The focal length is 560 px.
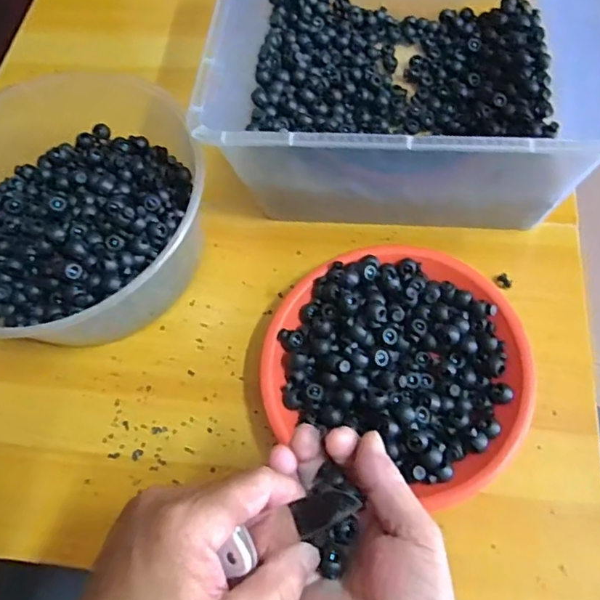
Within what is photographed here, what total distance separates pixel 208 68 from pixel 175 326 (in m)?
0.208

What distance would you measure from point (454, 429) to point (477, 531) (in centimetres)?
7.1

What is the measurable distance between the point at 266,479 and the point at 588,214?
4.174ft

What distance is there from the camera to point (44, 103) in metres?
0.503

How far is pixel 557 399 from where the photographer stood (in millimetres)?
412

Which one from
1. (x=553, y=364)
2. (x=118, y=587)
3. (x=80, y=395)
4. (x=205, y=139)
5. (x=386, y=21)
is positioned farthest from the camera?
(x=386, y=21)

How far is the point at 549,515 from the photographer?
389 millimetres

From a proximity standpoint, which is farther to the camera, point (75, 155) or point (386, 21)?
point (386, 21)

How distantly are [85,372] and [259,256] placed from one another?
17.0 centimetres

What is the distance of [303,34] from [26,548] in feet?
1.592

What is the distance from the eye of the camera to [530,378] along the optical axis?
395 millimetres

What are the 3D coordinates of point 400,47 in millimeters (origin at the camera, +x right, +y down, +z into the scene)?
(104, -260, 549)

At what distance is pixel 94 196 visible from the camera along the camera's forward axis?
0.458 metres

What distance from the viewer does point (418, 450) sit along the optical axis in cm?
38.4

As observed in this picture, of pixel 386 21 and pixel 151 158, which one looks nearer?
pixel 151 158

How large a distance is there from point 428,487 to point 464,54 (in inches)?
15.56

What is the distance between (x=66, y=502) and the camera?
1.413 feet

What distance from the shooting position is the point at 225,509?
0.276 meters

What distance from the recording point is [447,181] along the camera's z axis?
1.417ft

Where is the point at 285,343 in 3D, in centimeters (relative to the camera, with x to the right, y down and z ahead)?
(-1.0, 3.3, 43.0)

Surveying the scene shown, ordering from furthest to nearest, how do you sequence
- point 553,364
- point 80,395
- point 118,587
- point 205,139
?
point 80,395 → point 553,364 → point 205,139 → point 118,587

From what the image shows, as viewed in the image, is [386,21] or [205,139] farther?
[386,21]

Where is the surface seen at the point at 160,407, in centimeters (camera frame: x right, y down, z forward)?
(-10.9, 8.3, 45.1)
